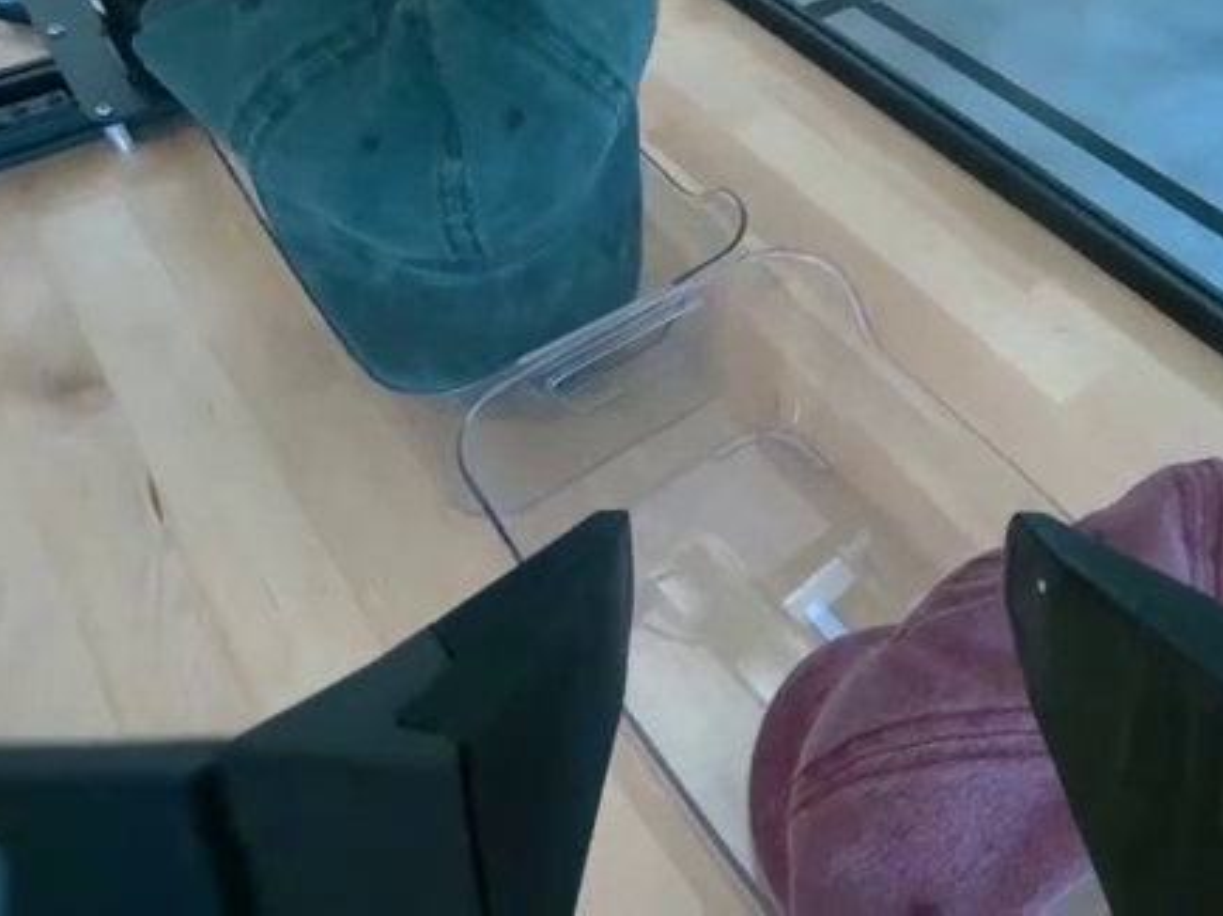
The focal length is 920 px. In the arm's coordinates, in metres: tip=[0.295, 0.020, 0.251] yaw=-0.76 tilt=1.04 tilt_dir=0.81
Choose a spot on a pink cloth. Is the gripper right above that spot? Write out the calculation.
Pink cloth: pixel (911, 815)
Going straight down, the gripper lands at: (798, 819)
Gap right in the image ≈ 0.022 m
Gap up in the image ≈ -0.003 m
Image right, in the arm's axes = (cos(yaw), sin(yaw)) = (cos(-0.76), sin(-0.76)) = (0.725, -0.689)
Image up, in the arm's axes = (-sin(yaw), cos(yaw)) = (0.689, 0.725)
Move = gap right * image right + gap up * image up = 0.022 * (0.725, -0.689) + (-0.003) * (0.689, 0.725) = (0.014, -0.017) m
Target = tip + move = (0.295, 0.020) + (0.014, -0.017) = (0.309, 0.003) m
Distance to move = sqrt(0.014^2 + (-0.017)^2) = 0.022 m
Lined up (within 0.02 m)? 0.022 >= 0.02, so no
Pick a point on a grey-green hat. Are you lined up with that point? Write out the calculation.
Grey-green hat: pixel (410, 97)
Going straight down, the gripper lands at: (798, 819)
Gap right in the image ≈ -0.130 m
Gap up in the image ≈ 0.231 m
Image right, in the arm's axes = (cos(yaw), sin(yaw)) = (cos(-0.76), sin(-0.76)) = (0.725, -0.689)
Image up, in the arm's axes = (-sin(yaw), cos(yaw)) = (0.689, 0.725)
Move = gap right * image right + gap up * image up = -0.130 * (0.725, -0.689) + 0.231 * (0.689, 0.725) = (0.065, 0.257) m
Target = tip + move = (0.295, 0.020) + (0.065, 0.257) = (0.360, 0.277) m
Distance to move = sqrt(0.065^2 + 0.257^2) = 0.265 m
Lined up (within 0.02 m)? 0.265 >= 0.02, so no
